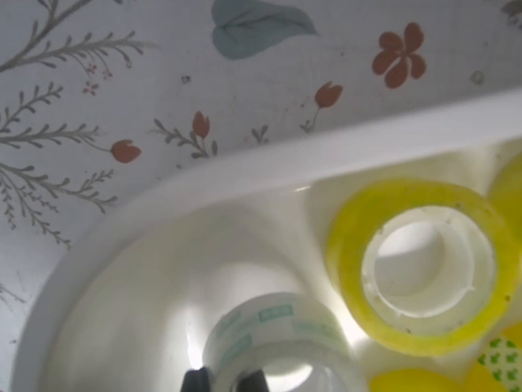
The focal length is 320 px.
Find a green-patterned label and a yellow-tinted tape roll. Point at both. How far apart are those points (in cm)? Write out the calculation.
Green-patterned label: pixel (509, 364), depth ≈ 10.2 cm
Yellow-tinted tape roll: pixel (388, 198), depth ≈ 9.2 cm
Difference across the image ≈ 6.6 cm
Depth difference = 10.2 − 9.2 = 1.0 cm
Distance = √(difference across the image² + depth difference²) = √(6.6² + 1.0²) = 6.7 cm
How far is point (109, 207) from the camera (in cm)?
11.7
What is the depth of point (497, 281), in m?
0.090
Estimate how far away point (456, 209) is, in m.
0.088
